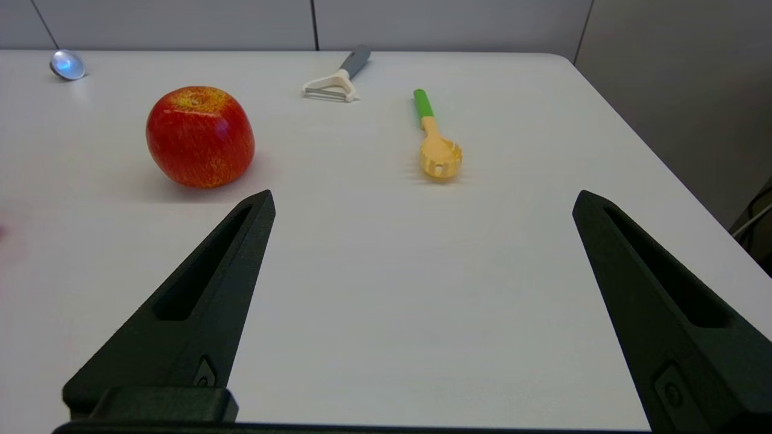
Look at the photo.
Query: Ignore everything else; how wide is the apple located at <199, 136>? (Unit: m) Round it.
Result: 0.08 meters.
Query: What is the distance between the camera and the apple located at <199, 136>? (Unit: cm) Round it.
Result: 31 centimeters.
